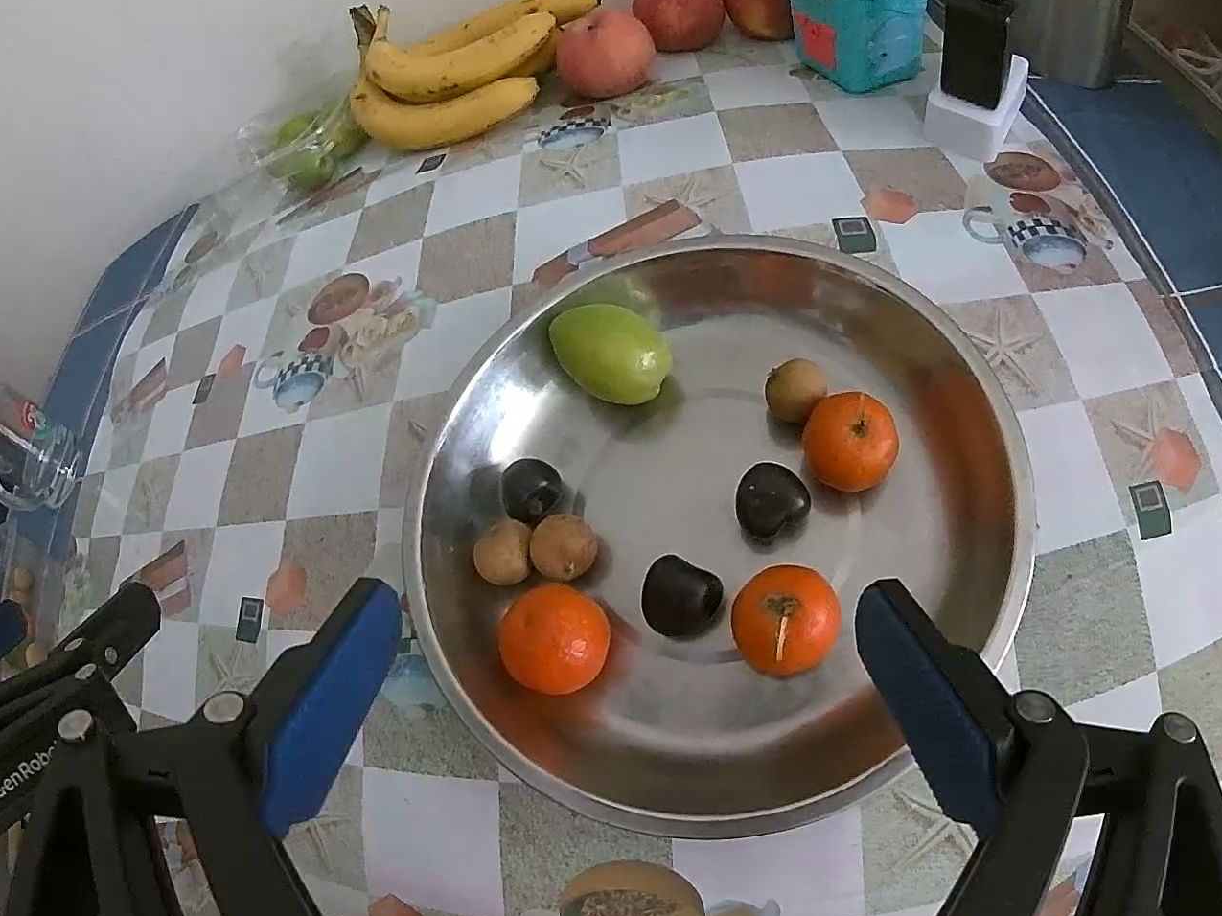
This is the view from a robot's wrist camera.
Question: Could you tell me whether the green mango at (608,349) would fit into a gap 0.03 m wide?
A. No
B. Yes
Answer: A. No

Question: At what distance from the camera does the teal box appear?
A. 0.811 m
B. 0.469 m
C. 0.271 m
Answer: C. 0.271 m

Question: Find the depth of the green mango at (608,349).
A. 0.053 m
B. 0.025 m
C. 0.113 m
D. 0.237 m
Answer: D. 0.237 m

